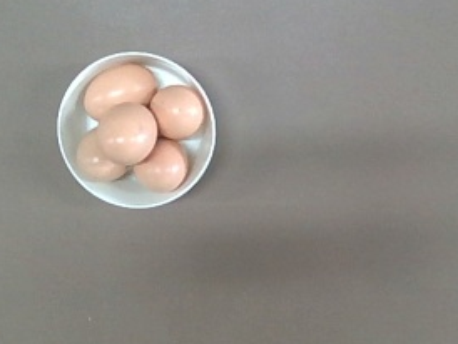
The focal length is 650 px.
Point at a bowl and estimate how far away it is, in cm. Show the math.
Location: (122, 192)
Opposite edges: (57, 130), (214, 130)
Size in pixels = 214 - 57 = 157 px
True size ≈ 12.1 cm
Depth = focal length * true size / size in pixels = 650 * 12.1 / 157 = 50.1 cm
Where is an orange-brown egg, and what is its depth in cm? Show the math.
Location: (164, 169)
Opposite edges: (147, 186), (182, 147)
Size in pixels = sqrt((182 - 147)^2 + (186 - 147)^2) = 52 px
True size ≈ 3.9 cm
Depth = focal length * true size / size in pixels = 650 * 3.9 / 52 = 48.8 cm
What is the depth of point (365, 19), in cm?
51.6
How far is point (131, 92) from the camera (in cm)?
49.1
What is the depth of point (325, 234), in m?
0.55
